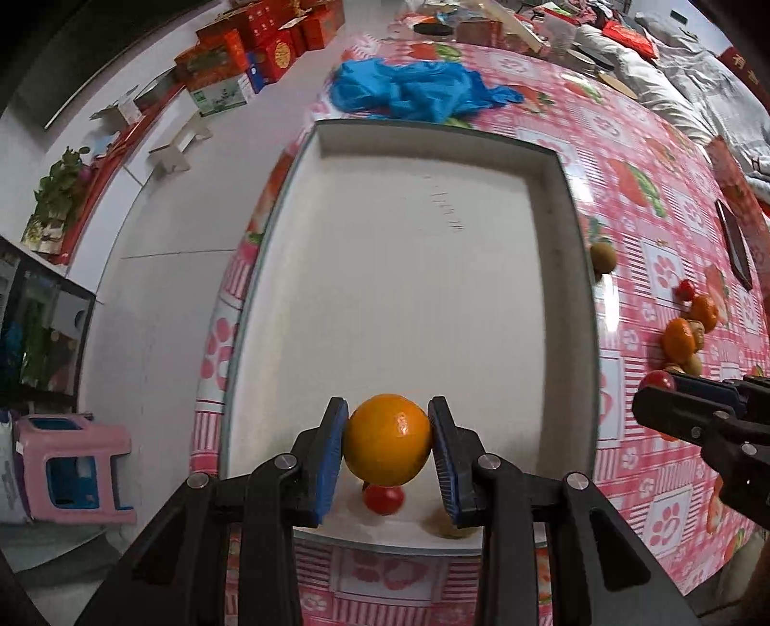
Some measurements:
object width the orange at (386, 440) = 3 centimeters.
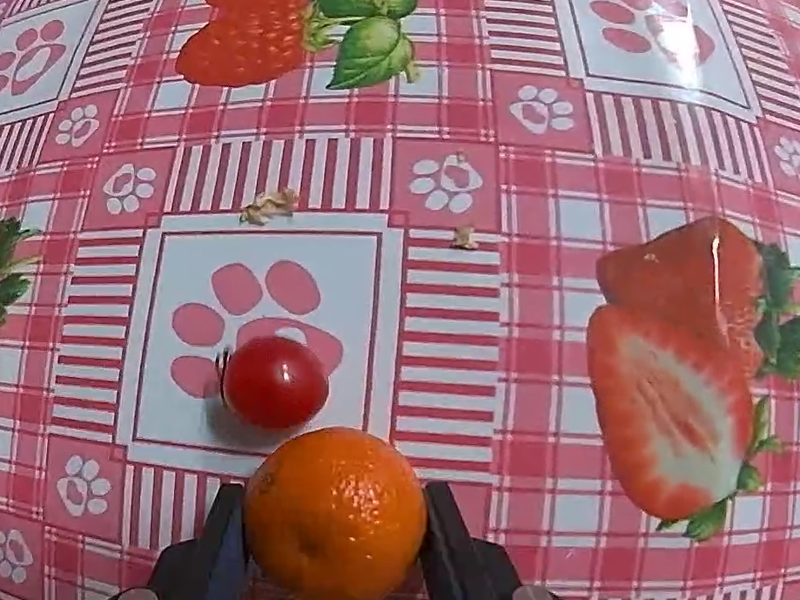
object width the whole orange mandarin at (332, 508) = 4 centimeters.
